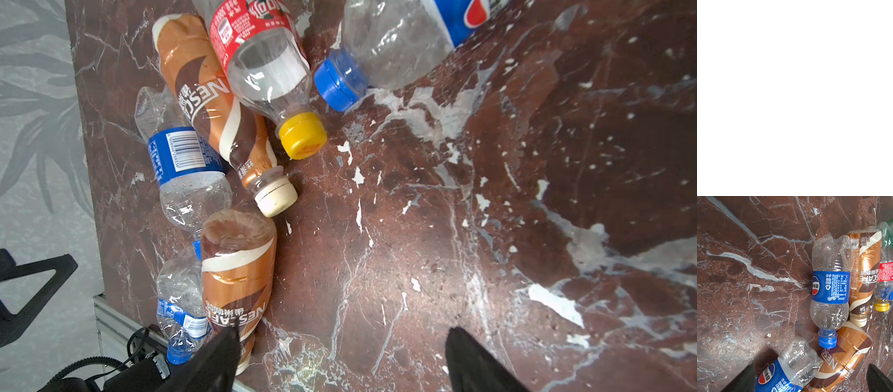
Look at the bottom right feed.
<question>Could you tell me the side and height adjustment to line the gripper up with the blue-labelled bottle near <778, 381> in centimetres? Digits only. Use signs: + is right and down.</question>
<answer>-3.9, 7.5</answer>
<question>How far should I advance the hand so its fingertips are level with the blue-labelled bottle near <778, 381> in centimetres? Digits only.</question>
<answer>4.3</answer>
